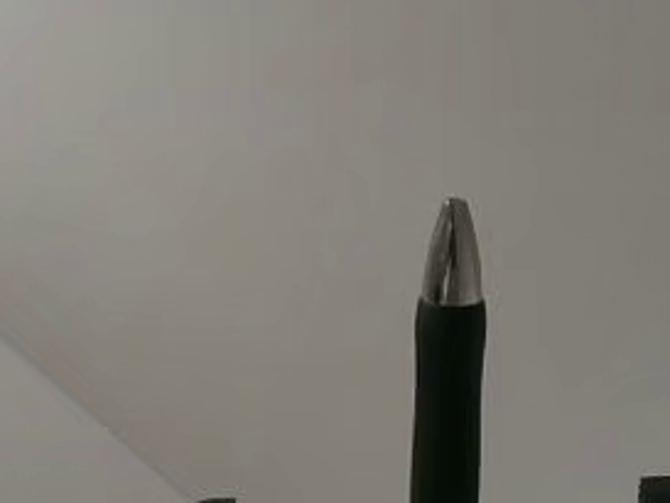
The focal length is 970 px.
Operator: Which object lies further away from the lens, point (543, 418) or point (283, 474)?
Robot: point (283, 474)
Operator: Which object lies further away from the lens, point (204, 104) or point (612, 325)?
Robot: point (204, 104)
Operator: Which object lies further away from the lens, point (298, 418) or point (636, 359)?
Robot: point (298, 418)
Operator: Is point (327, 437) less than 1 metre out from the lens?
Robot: Yes
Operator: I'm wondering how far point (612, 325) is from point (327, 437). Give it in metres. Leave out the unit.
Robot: 0.249
